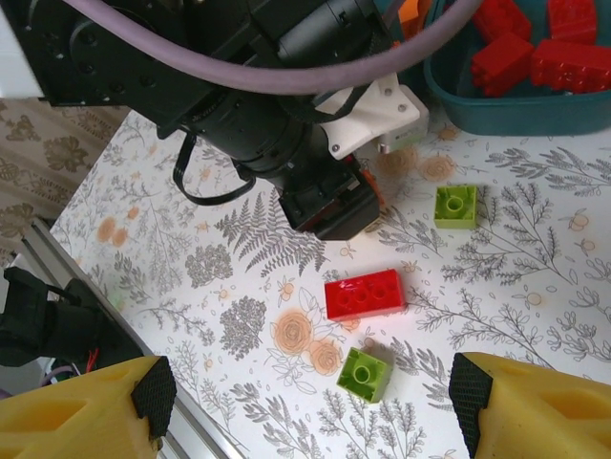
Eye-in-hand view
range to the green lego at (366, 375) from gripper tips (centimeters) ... 22.0
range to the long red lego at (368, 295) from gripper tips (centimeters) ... 22.1
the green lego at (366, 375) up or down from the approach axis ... down
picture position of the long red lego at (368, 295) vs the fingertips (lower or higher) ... higher
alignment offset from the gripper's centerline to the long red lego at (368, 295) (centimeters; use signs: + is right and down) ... [5.0, 10.8]
